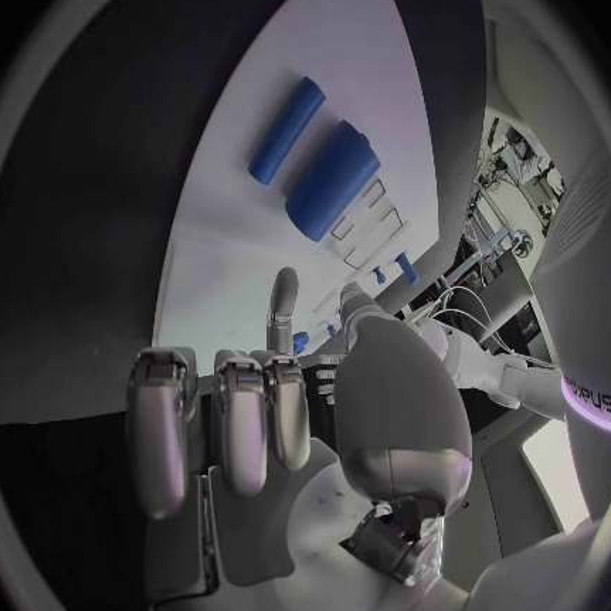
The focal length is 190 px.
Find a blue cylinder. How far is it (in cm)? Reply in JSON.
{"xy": [346, 160], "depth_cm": 8.9}
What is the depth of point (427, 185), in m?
0.169
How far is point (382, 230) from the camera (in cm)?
17.1
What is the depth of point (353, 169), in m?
0.091
